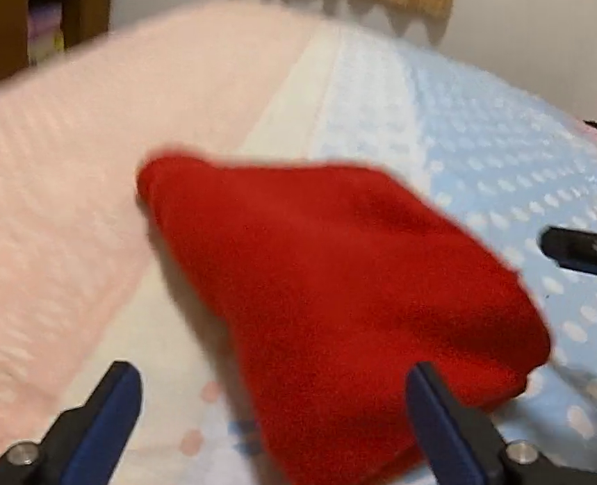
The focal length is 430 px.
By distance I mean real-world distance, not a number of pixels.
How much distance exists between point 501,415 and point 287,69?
665 mm

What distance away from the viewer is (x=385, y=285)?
0.655ft

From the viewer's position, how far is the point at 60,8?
1650mm

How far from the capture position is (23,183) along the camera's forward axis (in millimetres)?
322

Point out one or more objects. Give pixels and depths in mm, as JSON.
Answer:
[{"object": "wooden cabinet", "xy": [3, 5], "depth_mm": 1144}, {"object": "red knitted garment", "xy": [331, 297], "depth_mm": 187}]

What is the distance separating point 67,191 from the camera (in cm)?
32.9

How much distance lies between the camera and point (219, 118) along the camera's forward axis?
1.654 ft

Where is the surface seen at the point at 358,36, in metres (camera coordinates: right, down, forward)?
(0.197, -0.646, 1.214)

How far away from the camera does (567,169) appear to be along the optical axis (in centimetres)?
75.1

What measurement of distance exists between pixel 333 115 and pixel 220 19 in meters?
0.611

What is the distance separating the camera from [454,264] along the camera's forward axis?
212 mm

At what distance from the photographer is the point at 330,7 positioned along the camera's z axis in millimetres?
1993

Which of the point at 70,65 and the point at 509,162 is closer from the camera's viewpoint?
the point at 70,65

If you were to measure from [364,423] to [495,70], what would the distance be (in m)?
2.406

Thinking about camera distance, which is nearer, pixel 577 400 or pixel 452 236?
pixel 452 236

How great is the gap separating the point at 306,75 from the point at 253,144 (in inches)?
12.71

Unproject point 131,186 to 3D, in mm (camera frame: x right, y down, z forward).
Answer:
(-149, -51, 357)

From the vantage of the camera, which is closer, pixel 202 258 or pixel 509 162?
pixel 202 258
